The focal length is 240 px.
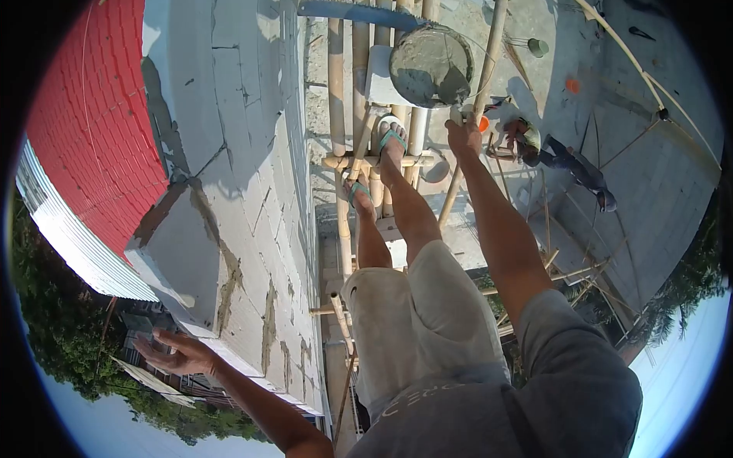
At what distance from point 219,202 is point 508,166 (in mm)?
3302

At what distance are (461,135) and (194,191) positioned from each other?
57.2cm

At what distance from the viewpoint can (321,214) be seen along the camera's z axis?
9.267 ft

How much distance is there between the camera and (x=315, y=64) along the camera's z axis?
1.765 meters

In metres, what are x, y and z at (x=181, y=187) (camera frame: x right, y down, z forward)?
(-0.362, -0.081, 0.355)

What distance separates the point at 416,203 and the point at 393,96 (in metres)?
0.352

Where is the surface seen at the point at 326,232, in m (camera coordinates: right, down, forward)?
(-0.506, 0.039, 3.014)

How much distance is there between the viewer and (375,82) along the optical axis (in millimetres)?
624

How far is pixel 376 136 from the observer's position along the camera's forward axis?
0.830 metres

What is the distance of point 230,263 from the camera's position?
0.539 metres

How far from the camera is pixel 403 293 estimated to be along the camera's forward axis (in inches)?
23.78

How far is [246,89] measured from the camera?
613 millimetres

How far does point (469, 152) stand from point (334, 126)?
0.542 m

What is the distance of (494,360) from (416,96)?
2.194 ft

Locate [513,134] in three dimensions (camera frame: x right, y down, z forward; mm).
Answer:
(1635, -1075, 2140)

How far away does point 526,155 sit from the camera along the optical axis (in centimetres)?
222.2

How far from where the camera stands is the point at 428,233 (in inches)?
24.04

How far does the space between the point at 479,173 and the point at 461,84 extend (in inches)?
11.50
